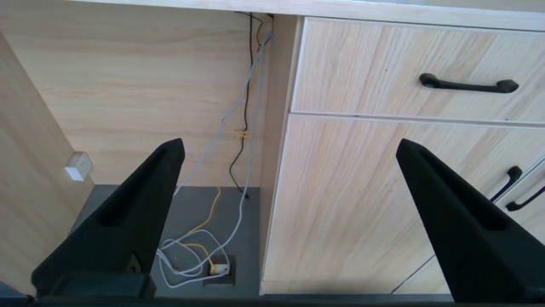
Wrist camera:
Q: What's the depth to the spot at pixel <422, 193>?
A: 0.114 meters
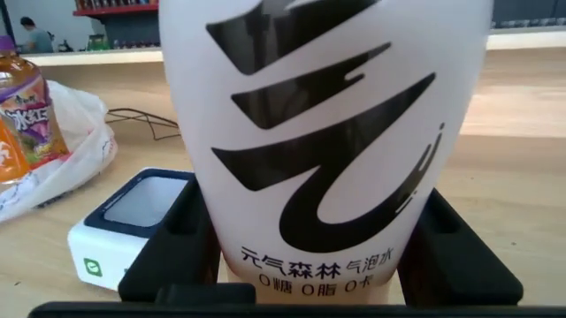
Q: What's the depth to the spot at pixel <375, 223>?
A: 0.068 meters
